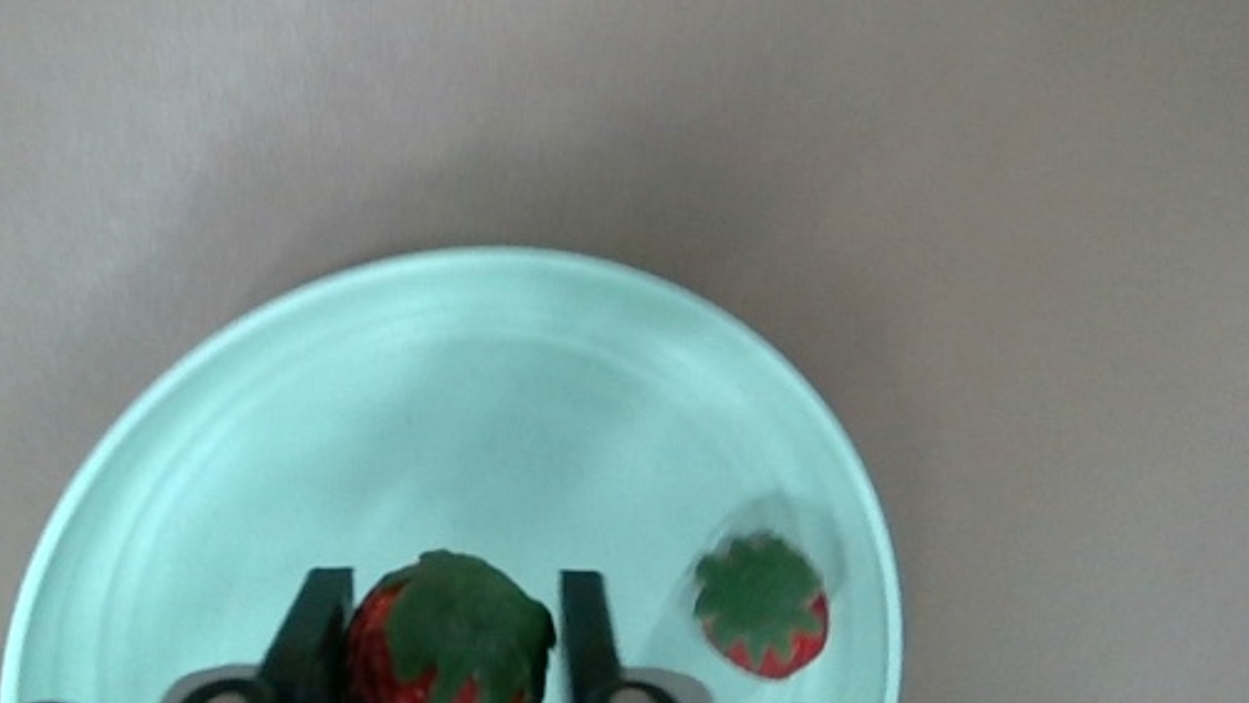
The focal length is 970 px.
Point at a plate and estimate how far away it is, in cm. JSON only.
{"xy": [460, 403], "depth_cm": 22.4}
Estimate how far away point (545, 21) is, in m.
0.227
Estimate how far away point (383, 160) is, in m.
0.223
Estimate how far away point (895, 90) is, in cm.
24.3
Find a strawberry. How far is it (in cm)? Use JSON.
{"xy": [761, 604], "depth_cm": 22.0}
